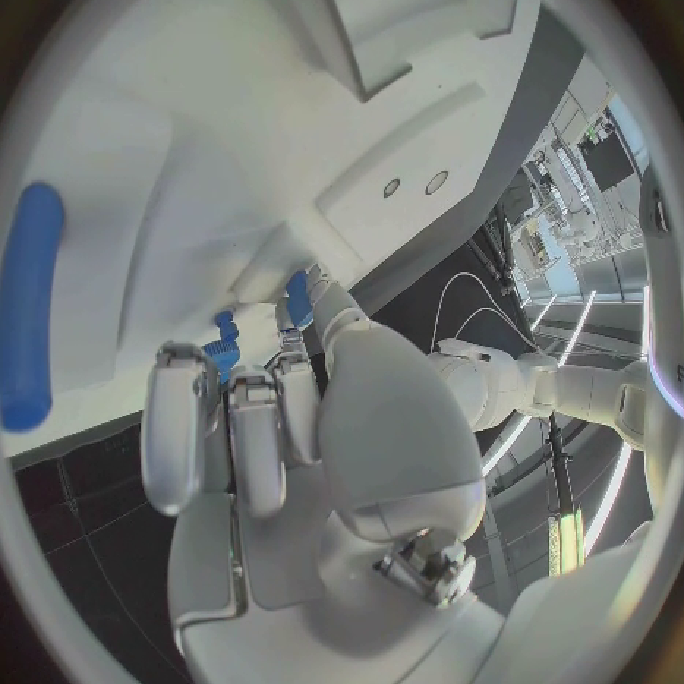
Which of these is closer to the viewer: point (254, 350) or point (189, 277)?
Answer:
Point (189, 277)
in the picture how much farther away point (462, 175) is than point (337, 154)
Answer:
Roughly 6.0 cm
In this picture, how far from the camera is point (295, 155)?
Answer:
Roughly 6.3 cm
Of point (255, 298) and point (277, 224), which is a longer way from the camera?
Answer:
Point (255, 298)
